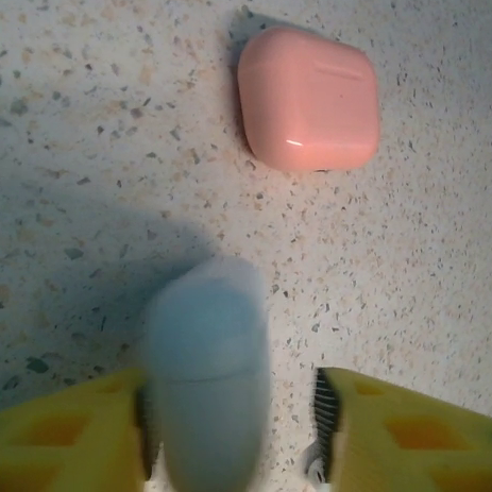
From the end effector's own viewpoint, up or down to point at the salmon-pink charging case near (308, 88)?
Up
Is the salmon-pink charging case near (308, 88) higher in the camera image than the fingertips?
Yes
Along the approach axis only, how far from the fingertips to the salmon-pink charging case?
0.064 m
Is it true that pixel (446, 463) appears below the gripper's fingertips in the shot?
Yes
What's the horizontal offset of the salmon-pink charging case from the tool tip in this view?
0.021 m right
